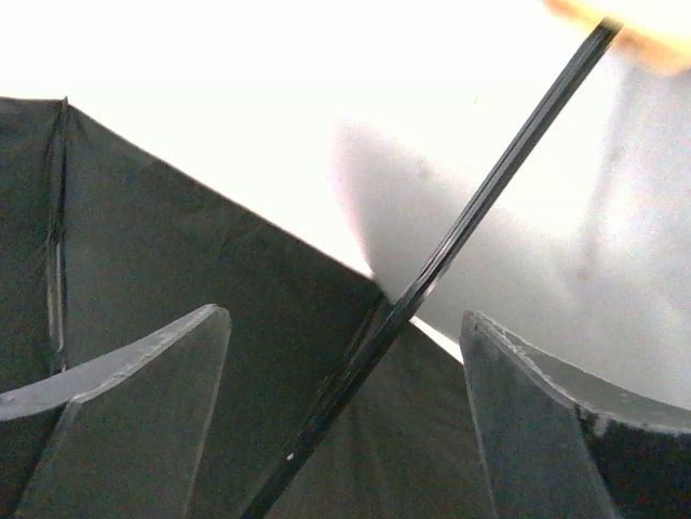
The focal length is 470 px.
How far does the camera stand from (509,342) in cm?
10.8

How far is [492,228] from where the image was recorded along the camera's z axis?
1.046 feet

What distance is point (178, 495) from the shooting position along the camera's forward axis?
0.368 ft

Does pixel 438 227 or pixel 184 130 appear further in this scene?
pixel 184 130

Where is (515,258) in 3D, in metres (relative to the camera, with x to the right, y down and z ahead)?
(0.120, 0.000, 0.326)

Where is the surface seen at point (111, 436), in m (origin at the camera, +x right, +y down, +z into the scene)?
(-0.041, 0.031, 0.082)

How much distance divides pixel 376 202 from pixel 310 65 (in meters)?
0.141

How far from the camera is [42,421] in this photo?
0.065 m

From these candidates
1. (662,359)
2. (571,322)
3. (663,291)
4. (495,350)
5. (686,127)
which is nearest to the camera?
(495,350)

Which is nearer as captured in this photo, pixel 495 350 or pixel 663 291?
pixel 495 350

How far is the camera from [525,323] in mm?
386

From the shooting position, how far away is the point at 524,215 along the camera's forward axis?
0.283 meters

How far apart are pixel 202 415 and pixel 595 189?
204 mm

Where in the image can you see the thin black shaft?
(487, 199)

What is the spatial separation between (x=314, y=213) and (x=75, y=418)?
540mm

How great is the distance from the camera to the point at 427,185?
345mm

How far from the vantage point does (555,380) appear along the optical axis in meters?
0.086

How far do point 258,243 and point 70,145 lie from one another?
23.4 cm
